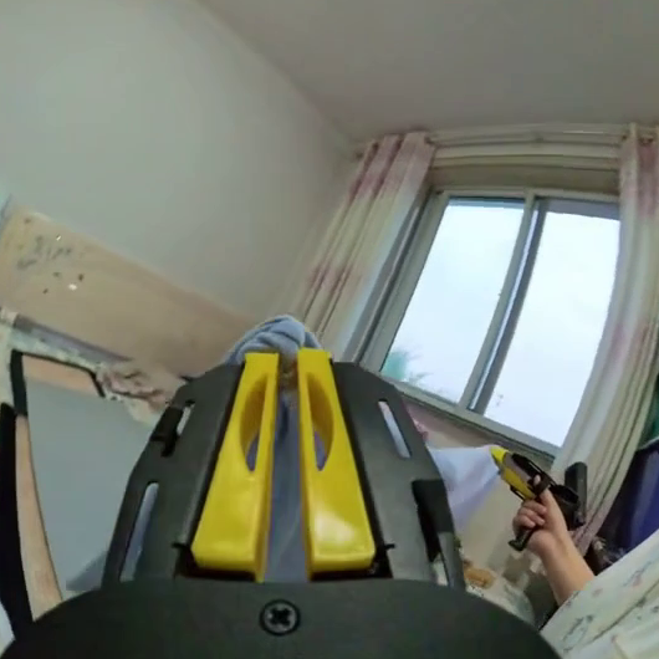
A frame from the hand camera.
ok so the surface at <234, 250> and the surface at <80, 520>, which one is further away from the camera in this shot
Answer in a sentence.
The surface at <234, 250> is farther.
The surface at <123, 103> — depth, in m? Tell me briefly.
Approximately 1.91 m.
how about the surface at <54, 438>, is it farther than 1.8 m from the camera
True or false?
false
